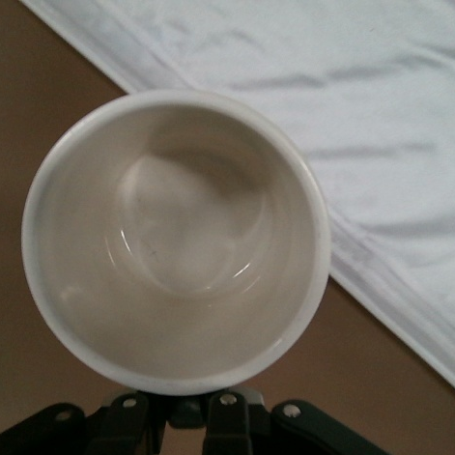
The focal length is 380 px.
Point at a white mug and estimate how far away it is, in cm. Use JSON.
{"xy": [177, 237], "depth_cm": 19.7}
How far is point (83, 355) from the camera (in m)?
0.127
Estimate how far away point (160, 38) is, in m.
0.324
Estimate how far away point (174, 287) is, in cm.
19.7
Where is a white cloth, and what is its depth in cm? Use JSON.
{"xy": [396, 94], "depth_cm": 30.9}
